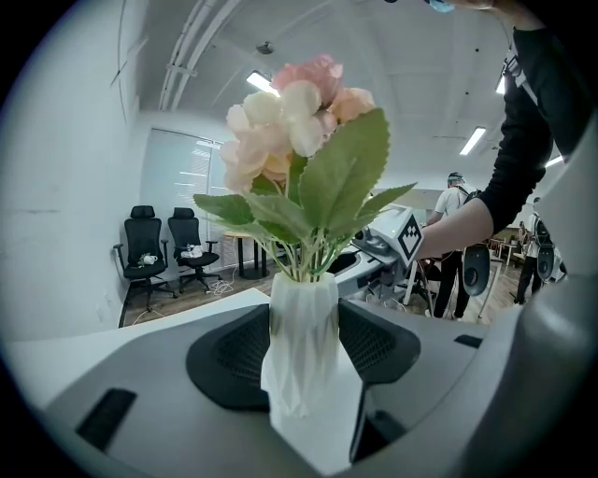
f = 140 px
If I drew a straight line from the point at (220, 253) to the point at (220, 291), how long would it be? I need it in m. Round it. About 0.96m.
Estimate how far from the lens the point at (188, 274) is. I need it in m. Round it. About 1.84m.
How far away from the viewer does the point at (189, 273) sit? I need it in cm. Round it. It's roughly 185cm from the lens.
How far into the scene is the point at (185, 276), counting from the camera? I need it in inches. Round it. It's 71in away.
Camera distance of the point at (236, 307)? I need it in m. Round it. It's about 0.35m away.
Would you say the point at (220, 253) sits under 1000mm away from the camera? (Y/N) N
